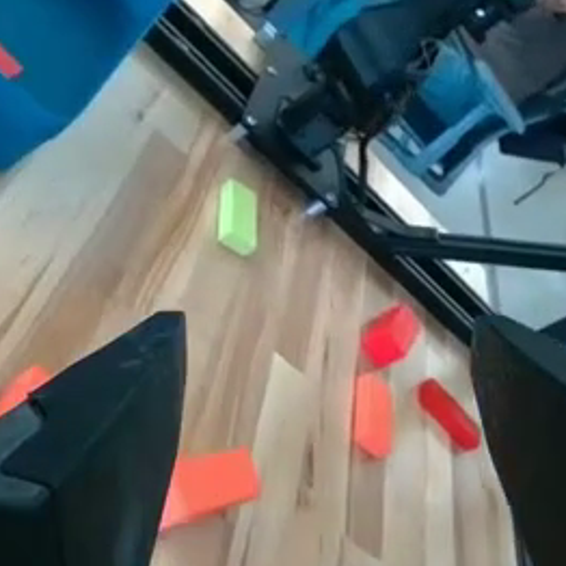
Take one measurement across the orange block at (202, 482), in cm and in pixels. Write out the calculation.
Physical size ~ 3.0 cm
Opposite edges: (194, 456), (212, 512)
Size in pixels = sqrt((212 - 194)**2 + (512 - 456)**2) = 59 px
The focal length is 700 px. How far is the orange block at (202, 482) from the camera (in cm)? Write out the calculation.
Depth = focal length * physical size / size in pixels = 700 * 3.0 / 59 = 35.6 cm
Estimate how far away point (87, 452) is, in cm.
6.5
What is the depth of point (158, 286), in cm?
47.4
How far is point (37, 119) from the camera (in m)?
0.380
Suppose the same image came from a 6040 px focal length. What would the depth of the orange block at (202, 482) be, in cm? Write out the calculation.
Depth = focal length * physical size / size in pixels = 6040 * 3.0 / 59 = 307.1 cm
